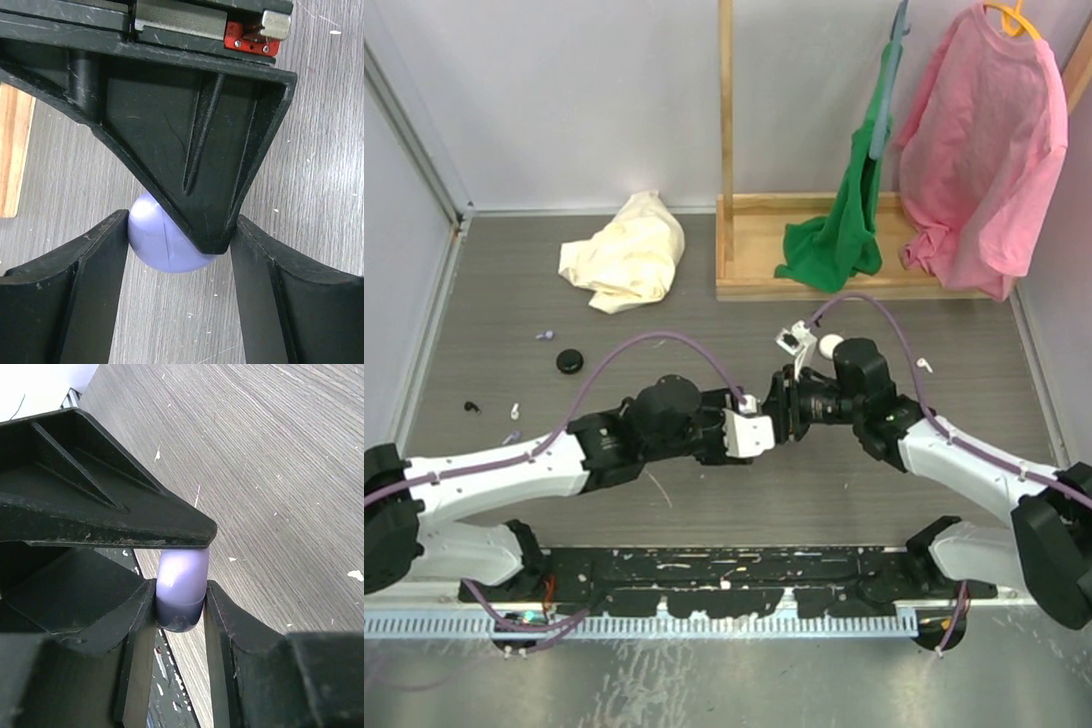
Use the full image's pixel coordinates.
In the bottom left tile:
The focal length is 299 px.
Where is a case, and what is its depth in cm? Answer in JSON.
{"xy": [182, 573], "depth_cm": 11.3}
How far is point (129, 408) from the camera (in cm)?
46.2
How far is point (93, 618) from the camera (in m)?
0.140
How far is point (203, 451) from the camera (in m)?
0.334
